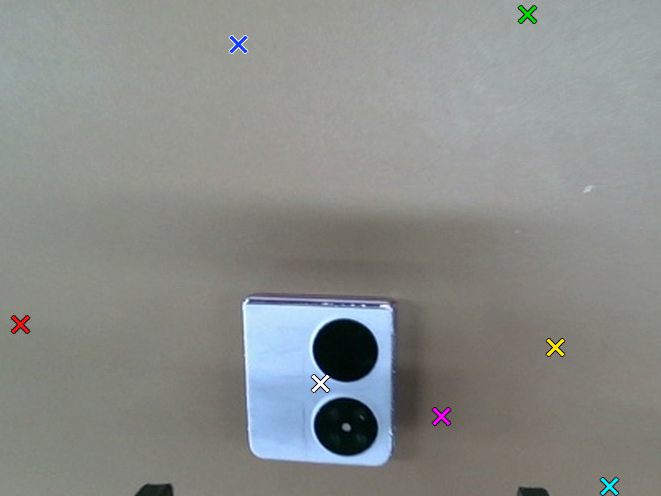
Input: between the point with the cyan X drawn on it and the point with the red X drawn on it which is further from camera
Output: The point with the red X drawn on it
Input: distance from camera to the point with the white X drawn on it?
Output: About 28.1 cm
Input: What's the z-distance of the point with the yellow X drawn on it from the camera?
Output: About 27.1 cm
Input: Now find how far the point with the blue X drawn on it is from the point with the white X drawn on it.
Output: About 16.5 cm
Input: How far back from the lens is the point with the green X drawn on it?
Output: About 25.3 cm
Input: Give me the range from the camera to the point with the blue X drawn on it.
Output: About 28.0 cm
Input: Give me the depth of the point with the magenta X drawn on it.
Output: About 28.8 cm
